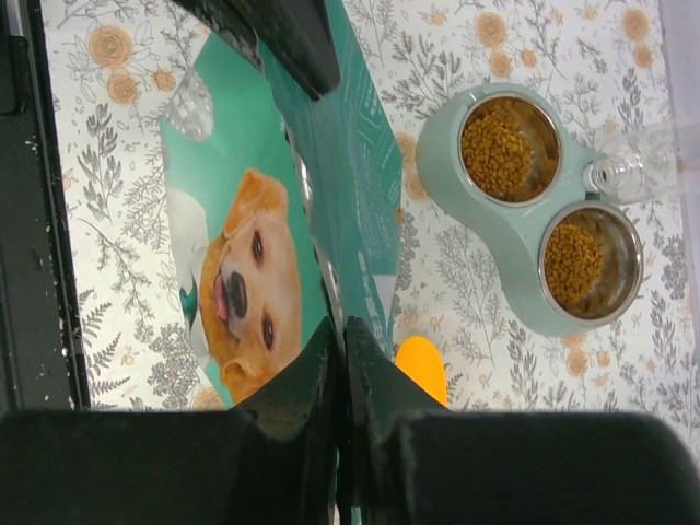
Please report the distance between the lens and pixel x=3, y=273.
Options: 76 centimetres | 140 centimetres | 258 centimetres | 42 centimetres
42 centimetres
distance camera pixel x=387, y=58
Options: 77 centimetres | 51 centimetres | 34 centimetres | 22 centimetres
51 centimetres
Pixel x=619, y=357 closer than 30 centimetres to the lens?
Options: Yes | No
No
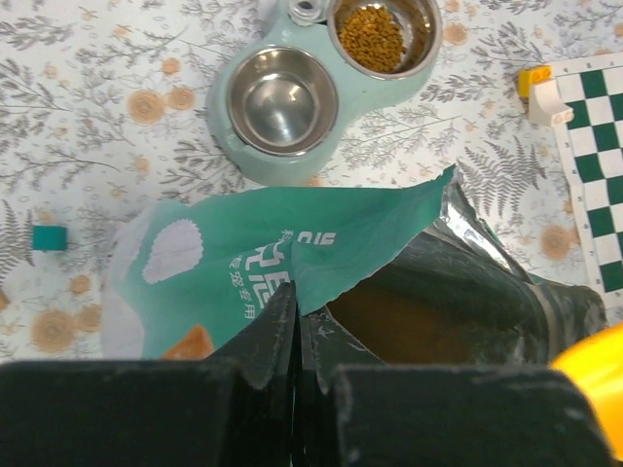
Please report the distance between the lens and pixel x=20, y=39.
Options: 11 centimetres | 6 centimetres | 45 centimetres | 23 centimetres
45 centimetres
distance camera pixel x=349, y=151
Options: 51 centimetres | 92 centimetres
51 centimetres
Pixel x=4, y=103 closer than 20 centimetres to the lens?
Options: Yes | No
No
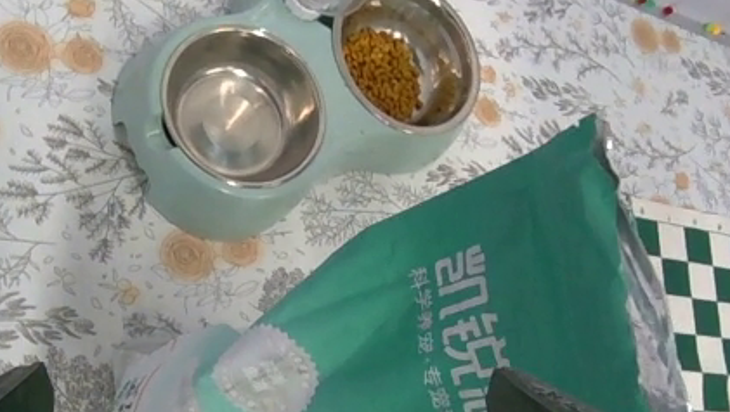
Please report the distance between the lens and pixel x=101, y=196.
Options: 93 centimetres | 50 centimetres | 27 centimetres | 173 centimetres
50 centimetres
distance camera pixel x=137, y=193
Options: 30 centimetres | 51 centimetres
51 centimetres
Pixel x=495, y=42 closer than 40 centimetres to the lens?
Options: No | Yes
No
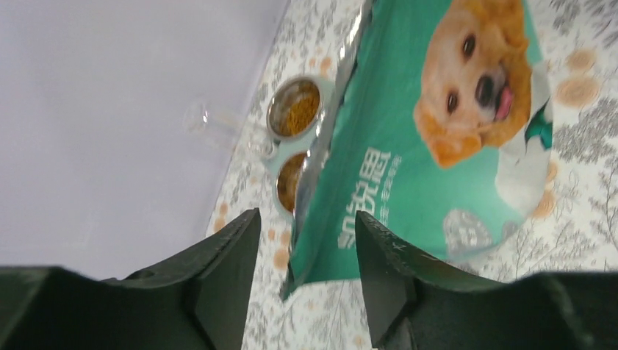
Please report the distance between the lens and pixel x=267, y=270.
Options: 42 centimetres | 61 centimetres
61 centimetres
distance camera pixel x=35, y=186
Options: 27 centimetres | 15 centimetres | 51 centimetres | 8 centimetres
51 centimetres
Pixel x=561, y=325 closer than 4.9 centimetres to the lens?
Options: No | Yes
Yes
